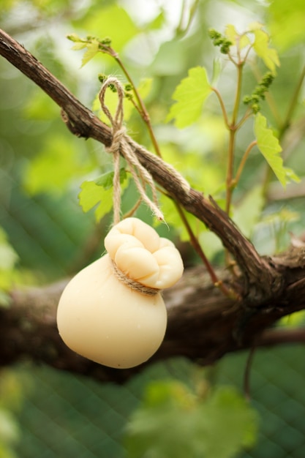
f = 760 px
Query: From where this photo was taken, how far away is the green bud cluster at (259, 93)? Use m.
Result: 0.576 meters
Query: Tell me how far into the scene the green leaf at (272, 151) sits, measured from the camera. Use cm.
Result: 57.3 centimeters
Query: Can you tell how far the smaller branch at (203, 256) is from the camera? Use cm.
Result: 63.2 centimeters
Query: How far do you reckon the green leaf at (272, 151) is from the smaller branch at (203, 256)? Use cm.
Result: 11.1 centimeters
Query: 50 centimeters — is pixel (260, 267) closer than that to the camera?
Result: No
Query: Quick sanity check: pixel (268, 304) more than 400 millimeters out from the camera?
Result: Yes
